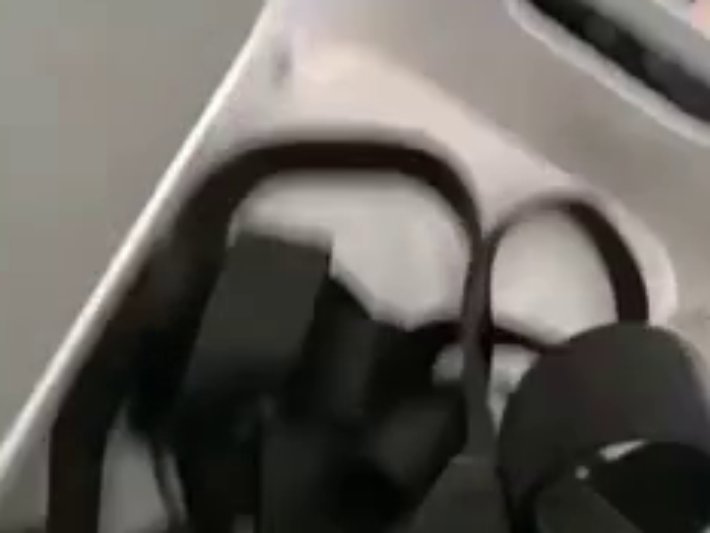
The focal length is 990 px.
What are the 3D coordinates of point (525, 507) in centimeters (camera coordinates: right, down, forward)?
(1.6, 2.2, 9.0)

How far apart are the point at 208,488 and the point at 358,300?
5.0 cm

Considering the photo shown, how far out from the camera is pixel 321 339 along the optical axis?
0.21m

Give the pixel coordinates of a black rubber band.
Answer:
(626, 406)

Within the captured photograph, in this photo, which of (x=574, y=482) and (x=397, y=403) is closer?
(x=574, y=482)

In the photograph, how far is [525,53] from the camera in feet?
0.74

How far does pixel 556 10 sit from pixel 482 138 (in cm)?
5.3

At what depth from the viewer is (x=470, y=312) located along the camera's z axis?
0.728ft

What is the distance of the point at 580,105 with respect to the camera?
0.761ft

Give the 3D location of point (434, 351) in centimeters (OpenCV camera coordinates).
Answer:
(1.8, 1.9, 21.5)

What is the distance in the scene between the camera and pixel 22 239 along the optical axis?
236 millimetres

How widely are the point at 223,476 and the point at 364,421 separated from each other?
31 millimetres

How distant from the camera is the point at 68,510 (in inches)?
7.75

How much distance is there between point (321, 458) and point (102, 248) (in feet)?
0.26

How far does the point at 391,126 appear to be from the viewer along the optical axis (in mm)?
255

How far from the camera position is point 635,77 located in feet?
0.71

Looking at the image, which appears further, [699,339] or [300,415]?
[699,339]

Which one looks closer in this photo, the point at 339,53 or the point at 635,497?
the point at 635,497
